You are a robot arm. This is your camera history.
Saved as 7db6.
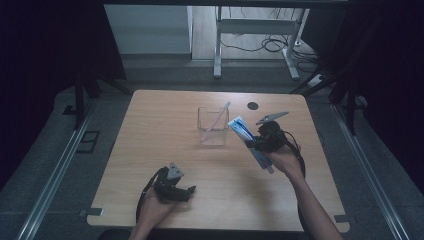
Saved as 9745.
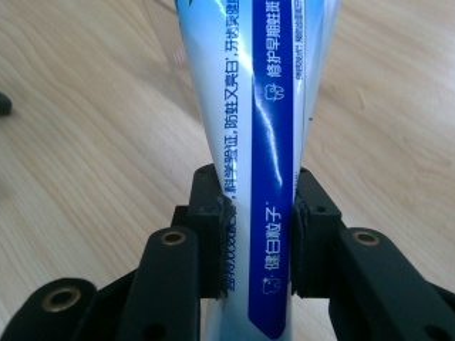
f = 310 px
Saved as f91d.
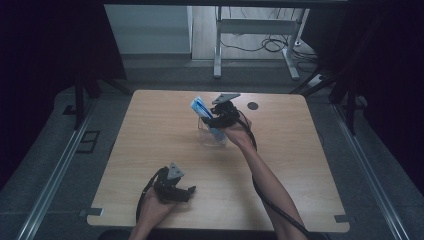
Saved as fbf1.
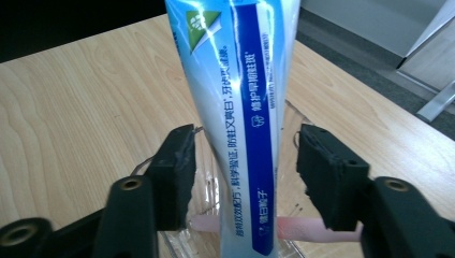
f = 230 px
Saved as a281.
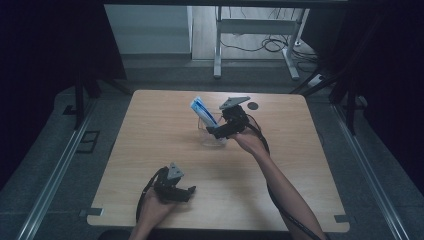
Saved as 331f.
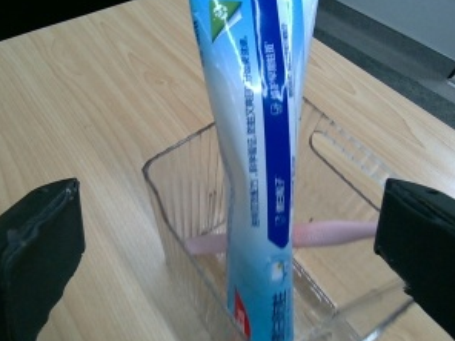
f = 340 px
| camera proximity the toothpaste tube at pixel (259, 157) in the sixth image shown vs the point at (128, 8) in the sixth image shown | The toothpaste tube at pixel (259, 157) in the sixth image shown. |
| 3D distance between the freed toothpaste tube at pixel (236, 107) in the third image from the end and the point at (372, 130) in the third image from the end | 0.253 m. |
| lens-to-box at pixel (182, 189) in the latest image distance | 0.188 m. |
